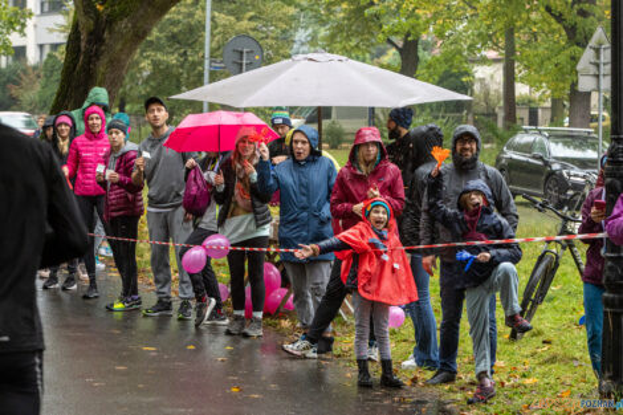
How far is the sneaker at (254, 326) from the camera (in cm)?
1578.4
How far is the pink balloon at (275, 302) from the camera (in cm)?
1712.1
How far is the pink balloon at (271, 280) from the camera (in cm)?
1729.3
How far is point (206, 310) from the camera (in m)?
16.763
